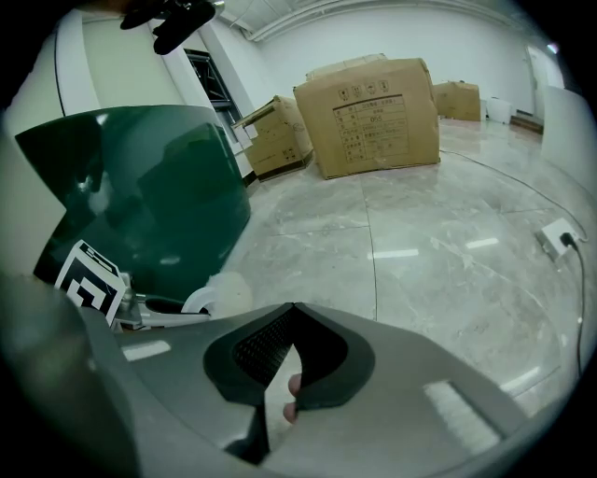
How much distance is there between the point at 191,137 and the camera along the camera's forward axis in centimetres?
32.7

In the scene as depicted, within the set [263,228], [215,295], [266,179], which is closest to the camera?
[215,295]

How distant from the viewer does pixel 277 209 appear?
0.625 m

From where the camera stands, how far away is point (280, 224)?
51.5 centimetres

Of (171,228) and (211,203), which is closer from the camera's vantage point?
(171,228)

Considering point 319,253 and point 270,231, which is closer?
point 319,253

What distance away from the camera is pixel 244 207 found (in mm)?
622

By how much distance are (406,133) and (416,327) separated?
2.081 ft

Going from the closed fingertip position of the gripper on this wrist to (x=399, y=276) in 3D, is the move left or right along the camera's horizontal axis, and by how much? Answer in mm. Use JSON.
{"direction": "right", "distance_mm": 196}

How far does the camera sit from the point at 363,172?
58.2 centimetres

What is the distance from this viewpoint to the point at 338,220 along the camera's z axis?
408mm

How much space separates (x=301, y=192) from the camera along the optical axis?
2.162 feet

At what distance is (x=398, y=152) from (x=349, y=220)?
1.339 feet

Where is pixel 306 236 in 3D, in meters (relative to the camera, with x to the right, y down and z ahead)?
(0.027, 0.006, 0.409)

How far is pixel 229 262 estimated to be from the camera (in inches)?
18.14

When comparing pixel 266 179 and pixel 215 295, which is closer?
pixel 215 295

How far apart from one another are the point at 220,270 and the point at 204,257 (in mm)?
80

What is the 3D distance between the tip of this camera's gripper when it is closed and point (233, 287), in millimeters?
124

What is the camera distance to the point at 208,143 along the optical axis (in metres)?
0.400

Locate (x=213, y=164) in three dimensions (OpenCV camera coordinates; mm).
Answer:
(-296, -246, 429)

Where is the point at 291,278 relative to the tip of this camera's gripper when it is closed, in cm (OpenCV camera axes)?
(-0.6, 4.8, 21.2)

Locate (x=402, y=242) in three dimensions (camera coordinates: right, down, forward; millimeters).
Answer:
(231, 17, 270)

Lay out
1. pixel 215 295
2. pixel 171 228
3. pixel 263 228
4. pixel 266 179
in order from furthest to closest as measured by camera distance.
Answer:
pixel 266 179
pixel 263 228
pixel 171 228
pixel 215 295

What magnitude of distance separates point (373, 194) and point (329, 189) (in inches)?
7.72

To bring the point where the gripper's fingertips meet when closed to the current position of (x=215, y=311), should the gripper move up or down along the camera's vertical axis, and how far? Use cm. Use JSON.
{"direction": "down", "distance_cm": 5.4}

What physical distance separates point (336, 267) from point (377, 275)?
3.38 inches

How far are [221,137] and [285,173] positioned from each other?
2.083ft
